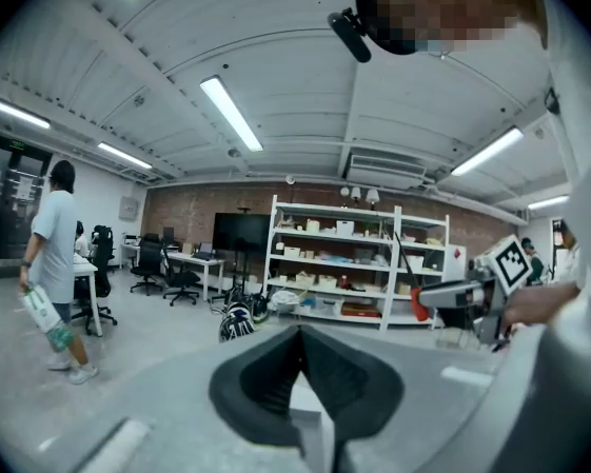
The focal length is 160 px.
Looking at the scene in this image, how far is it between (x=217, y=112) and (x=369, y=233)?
9.532 ft

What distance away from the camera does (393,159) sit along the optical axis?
215.5 cm

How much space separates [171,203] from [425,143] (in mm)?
5504

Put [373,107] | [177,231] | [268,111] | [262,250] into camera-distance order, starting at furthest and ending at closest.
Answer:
[177,231] > [262,250] > [268,111] > [373,107]

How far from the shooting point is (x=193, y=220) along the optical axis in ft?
11.205

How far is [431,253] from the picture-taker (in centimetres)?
257.6

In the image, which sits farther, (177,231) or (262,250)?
(177,231)

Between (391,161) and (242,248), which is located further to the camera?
(242,248)

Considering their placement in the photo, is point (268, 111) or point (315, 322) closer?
point (268, 111)

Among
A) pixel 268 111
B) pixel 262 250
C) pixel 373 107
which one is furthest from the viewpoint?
pixel 262 250

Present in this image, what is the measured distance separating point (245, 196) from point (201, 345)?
2820mm

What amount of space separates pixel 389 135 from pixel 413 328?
10.317ft

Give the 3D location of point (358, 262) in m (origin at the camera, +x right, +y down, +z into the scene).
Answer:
(0.995, 0.407, 2.378)

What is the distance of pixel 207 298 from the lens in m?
2.578

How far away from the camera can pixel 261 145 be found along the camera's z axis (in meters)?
2.034

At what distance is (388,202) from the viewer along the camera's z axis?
9.452 feet

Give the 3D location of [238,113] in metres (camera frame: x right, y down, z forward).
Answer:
(-0.588, -1.305, 1.399)

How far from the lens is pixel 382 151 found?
222.6cm

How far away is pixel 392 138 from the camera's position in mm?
1933

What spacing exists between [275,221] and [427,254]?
308.1 centimetres

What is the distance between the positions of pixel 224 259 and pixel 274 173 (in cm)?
210.4

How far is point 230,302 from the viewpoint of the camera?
2.258m

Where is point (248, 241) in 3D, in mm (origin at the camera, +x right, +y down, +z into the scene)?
(-839, 88, 2744)
